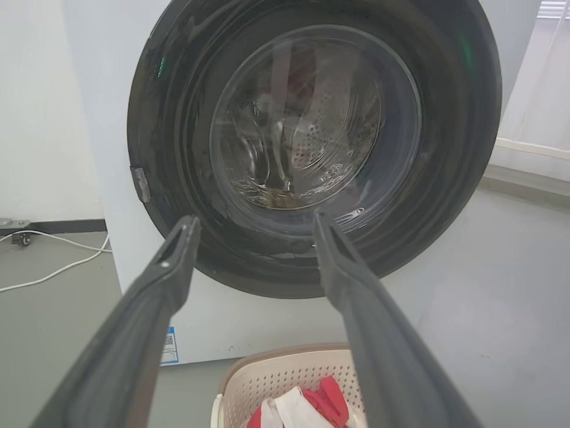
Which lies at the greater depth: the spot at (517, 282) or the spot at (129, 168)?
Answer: The spot at (517, 282)
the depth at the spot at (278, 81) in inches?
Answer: 15.7 in
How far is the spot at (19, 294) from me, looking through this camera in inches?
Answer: 29.4 in
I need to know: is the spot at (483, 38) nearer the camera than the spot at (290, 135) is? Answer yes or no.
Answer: Yes
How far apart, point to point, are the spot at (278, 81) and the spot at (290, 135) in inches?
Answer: 3.5 in
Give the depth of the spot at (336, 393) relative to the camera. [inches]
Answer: 20.2 in
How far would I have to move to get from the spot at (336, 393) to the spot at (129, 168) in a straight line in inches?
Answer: 19.5 in
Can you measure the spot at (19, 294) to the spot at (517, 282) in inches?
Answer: 58.0 in
